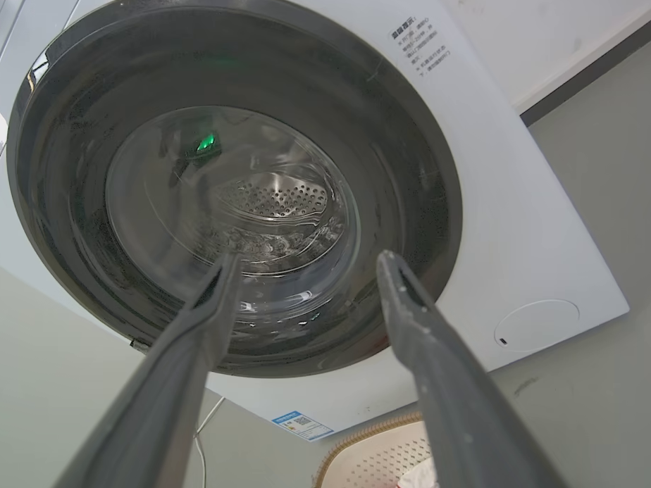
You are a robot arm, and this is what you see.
The real-world distance between the point at x=101, y=67 and the point at x=146, y=256 is approximately 24.8cm.
The point at x=146, y=256 appears at a camera distance of 46.1cm.
The point at x=361, y=372 is at a depth of 60.0cm.
Measured from the camera, the farther of the point at x=13, y=12 and the point at x=296, y=291 is the point at x=296, y=291.
The scene depth at the point at x=101, y=67 is 29.1cm.
Of the point at x=256, y=315 and the point at x=623, y=71, nearest the camera position is the point at x=256, y=315.
